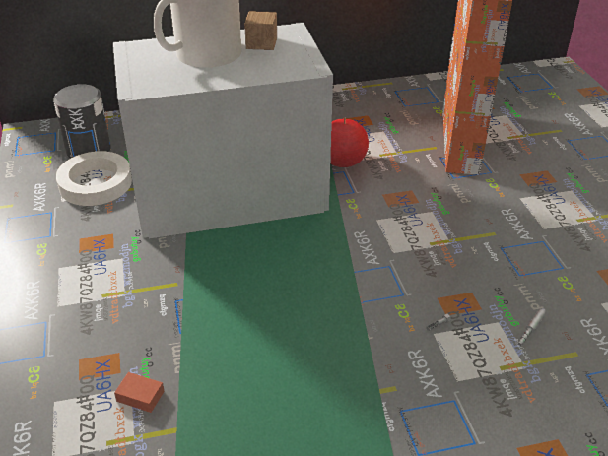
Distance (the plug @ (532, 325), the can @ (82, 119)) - 0.735 m.
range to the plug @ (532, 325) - 0.916 m.
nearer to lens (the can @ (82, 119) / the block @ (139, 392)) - The block.
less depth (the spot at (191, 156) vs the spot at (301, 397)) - The spot at (301, 397).
